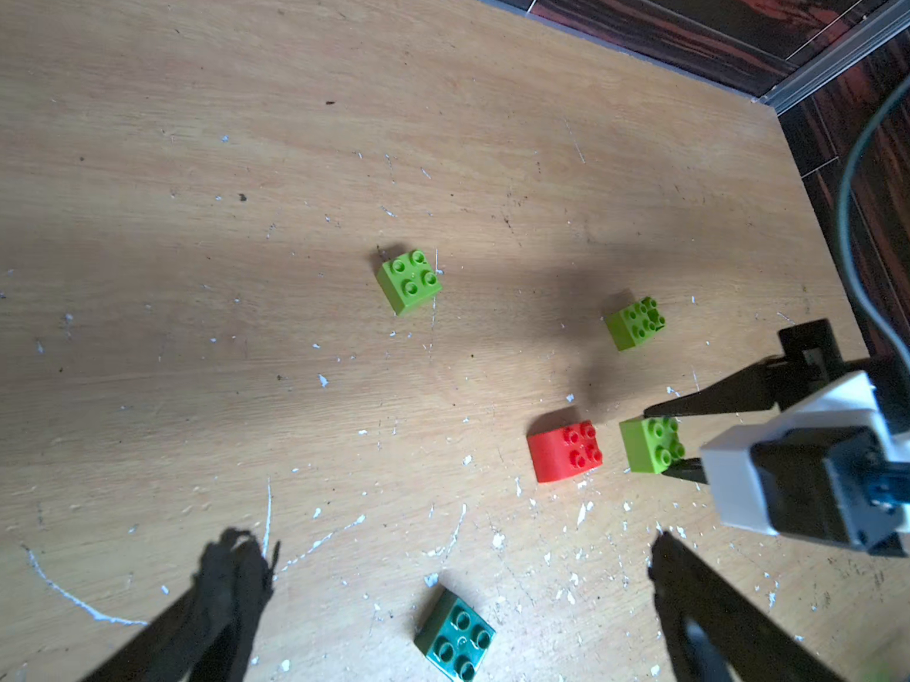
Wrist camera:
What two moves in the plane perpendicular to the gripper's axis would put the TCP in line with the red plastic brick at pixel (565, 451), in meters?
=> 0.081 right / 0.109 down
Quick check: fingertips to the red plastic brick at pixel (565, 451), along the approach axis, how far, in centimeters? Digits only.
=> 15.5
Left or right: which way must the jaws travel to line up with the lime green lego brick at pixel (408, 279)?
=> left
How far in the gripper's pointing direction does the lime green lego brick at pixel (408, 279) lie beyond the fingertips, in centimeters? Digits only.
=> 19.3
